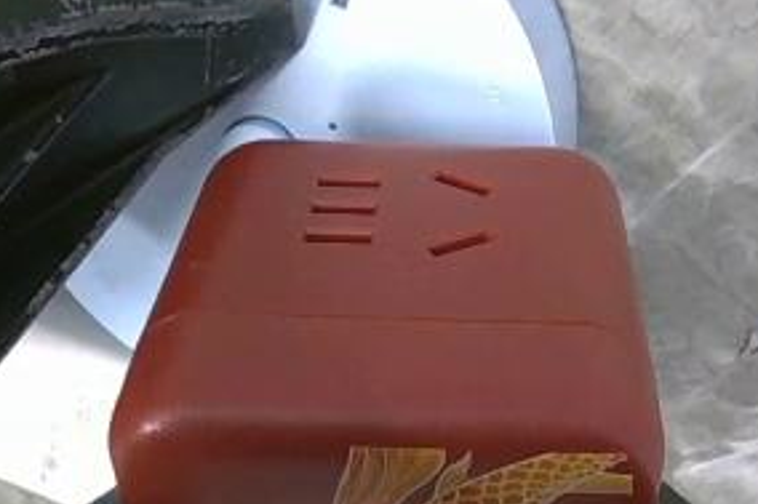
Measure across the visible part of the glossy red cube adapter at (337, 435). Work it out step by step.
Actual size ≈ 5.4 cm
Opposite edges: (113, 429), (660, 446)
Size in the image = √((660 − 113)² + (446 − 429)²) = 547 px
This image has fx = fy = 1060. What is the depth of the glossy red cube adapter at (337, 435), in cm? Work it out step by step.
Depth = focal length × actual size / size in the image = 1060 × 5.4 / 547 = 10.5 cm
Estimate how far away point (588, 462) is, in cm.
10.2
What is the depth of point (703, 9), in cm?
17.7
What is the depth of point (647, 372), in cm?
11.0
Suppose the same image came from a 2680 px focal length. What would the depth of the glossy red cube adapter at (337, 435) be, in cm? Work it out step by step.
Depth = focal length × actual size / size in the image = 2680 × 5.4 / 547 = 26.5 cm
